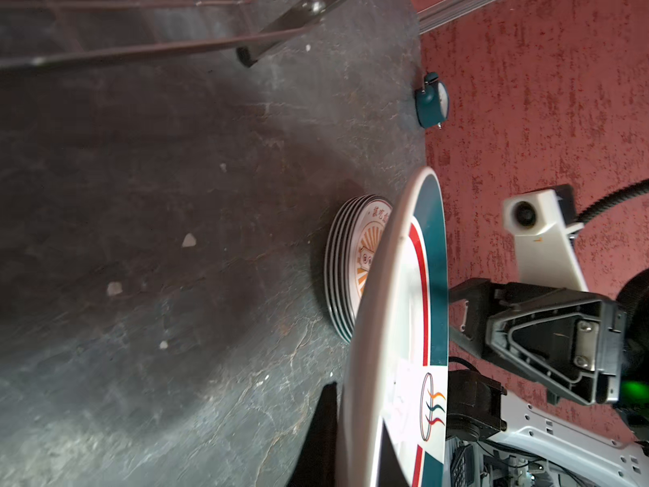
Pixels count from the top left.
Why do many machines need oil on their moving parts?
Oil reduces friction, so the parts wear less and run cooler.
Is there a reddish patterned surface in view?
Yes, there is a reddish surface with darker speckles.
How far apart are the teal alarm clock at (431, 100) and pixel (314, 189) in real space, point to point (inches)? Reply in plain English.
Somewhere around 16.9 inches.
Where along the depth axis is pixel (314, 189), counting from the camera (inches)? Reply in plain English.
The camera is 12.1 inches from pixel (314, 189).
For this image, determine the depth of the teal alarm clock at (431, 100). In inches, please. Reply in plain English.
The depth is 22.7 inches.
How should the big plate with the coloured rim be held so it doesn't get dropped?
Firmly, by its rim
For my depth test, please say which of pixel (525, 68) and pixel (114, 83) is the farther object. Reply in plain English.
Pixel (525, 68), by depth.
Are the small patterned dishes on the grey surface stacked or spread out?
They are stacked on top of one another.
